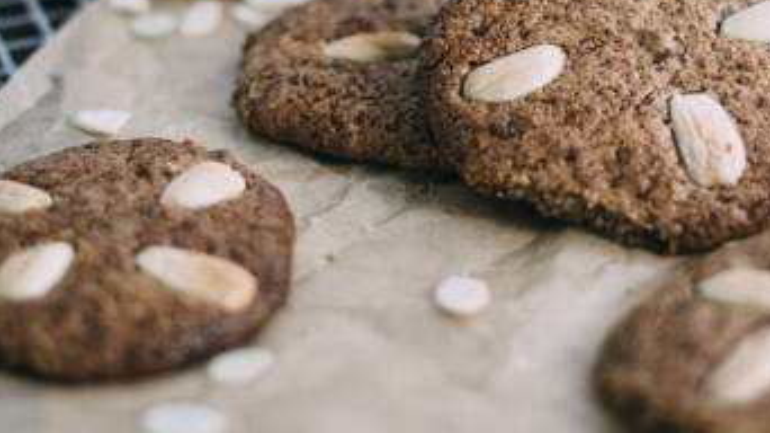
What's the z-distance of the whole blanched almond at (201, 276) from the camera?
The depth is 31.1 cm.

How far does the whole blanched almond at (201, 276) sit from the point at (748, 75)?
Best guess: 10.7 cm.

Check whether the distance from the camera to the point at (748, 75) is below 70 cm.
yes

